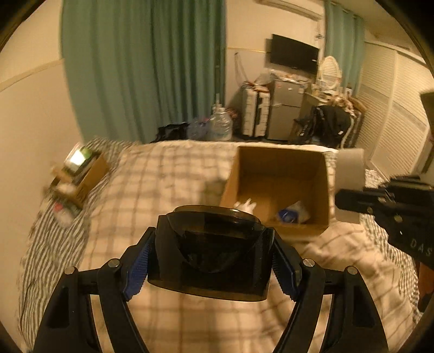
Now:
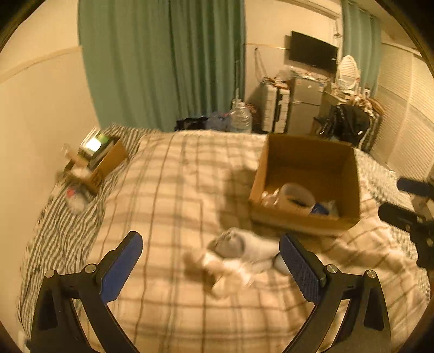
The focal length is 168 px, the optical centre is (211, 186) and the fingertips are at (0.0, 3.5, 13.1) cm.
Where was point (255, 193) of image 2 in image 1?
[226, 204]
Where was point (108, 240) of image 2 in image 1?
[96, 253]
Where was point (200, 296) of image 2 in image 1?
[177, 301]
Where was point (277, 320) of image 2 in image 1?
[251, 321]
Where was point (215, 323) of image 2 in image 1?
[191, 325]
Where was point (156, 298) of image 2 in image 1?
[139, 304]
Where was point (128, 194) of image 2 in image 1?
[110, 209]
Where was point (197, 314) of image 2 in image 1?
[175, 317]
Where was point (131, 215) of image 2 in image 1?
[114, 229]
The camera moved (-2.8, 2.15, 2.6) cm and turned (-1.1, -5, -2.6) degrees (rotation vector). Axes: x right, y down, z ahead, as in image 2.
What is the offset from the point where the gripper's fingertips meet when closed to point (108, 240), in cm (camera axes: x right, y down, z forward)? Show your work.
Match in image 1: (96, 253)
Lens distortion: too large to triangulate
Estimated depth ~ 25.9 cm
Right of the camera ~ -19.1 cm
Down from the camera ~ 10.2 cm
Offset = (right, down, depth) - fingertips = (-19.1, 10.2, 25.9) - (0.0, 3.5, 13.1) = (-19.1, 6.7, 12.8) cm
Is that point where the fingertips would close? no
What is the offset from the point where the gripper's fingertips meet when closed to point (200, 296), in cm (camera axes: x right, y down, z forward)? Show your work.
Match in image 1: (177, 301)
Lens distortion: too large to triangulate
Estimated depth ~ 21.1 cm
Right of the camera ~ -1.5 cm
Down from the camera ~ 16.6 cm
Offset = (right, down, depth) - fingertips = (-1.5, 16.6, 21.1) - (0.0, 3.5, 13.1) = (-1.5, 13.1, 8.0) cm
Is that point where the fingertips would close? no
